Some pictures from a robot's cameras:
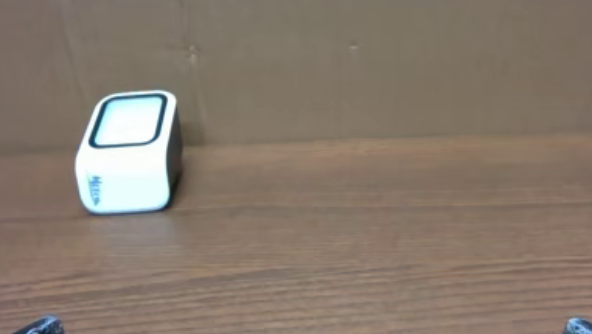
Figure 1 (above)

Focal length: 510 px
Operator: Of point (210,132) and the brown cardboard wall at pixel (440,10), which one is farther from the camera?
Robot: Point (210,132).
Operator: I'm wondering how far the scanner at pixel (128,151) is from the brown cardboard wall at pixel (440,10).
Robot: ~14.7 inches.
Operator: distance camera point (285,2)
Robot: ~22.7 inches.
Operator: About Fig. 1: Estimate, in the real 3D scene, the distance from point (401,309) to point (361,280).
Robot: ~1.7 inches.
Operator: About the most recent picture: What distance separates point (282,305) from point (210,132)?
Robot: ~13.1 inches.
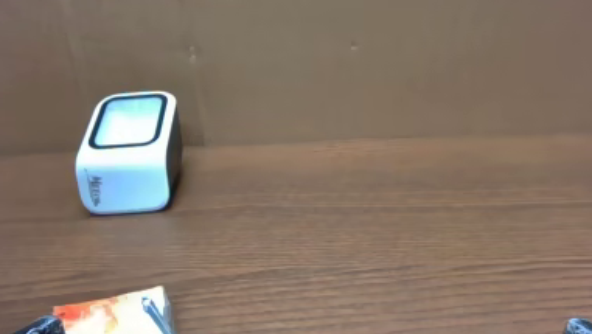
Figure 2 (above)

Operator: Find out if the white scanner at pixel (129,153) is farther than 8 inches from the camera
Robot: Yes.
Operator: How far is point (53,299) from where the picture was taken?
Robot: ~15.7 inches.
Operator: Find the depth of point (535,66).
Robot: ~22.5 inches.
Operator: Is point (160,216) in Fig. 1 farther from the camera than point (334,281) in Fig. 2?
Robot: Yes.
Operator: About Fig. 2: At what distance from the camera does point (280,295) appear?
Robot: ~15.0 inches.
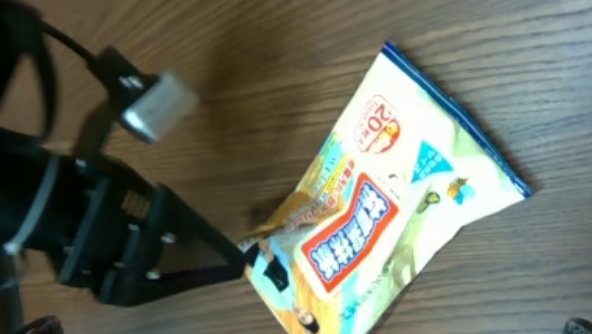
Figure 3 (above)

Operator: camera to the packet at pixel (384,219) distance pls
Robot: ~13.7 inches.
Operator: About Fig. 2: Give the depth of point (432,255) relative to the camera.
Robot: ~16.0 inches.
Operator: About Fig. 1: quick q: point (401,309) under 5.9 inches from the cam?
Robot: No.
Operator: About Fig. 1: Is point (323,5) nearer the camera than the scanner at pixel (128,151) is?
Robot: No.
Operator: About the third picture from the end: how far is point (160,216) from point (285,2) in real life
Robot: ~10.9 inches.
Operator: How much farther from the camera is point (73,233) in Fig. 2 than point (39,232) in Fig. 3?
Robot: 8.2 inches.
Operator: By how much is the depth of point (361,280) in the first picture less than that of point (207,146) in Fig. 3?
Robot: 3.3 inches.
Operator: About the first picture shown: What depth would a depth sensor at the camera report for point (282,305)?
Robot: ~14.7 inches.
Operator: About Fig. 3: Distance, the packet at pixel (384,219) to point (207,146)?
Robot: ~7.9 inches.
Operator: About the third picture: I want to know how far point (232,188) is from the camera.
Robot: ~18.2 inches.
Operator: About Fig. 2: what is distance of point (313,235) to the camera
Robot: ~17.6 inches.
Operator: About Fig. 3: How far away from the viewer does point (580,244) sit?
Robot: ~12.0 inches.
